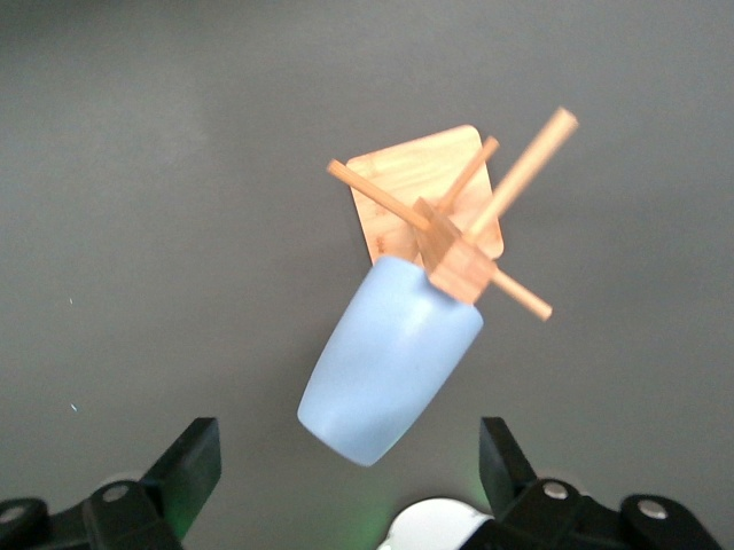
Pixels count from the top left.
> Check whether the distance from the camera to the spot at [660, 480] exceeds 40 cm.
yep
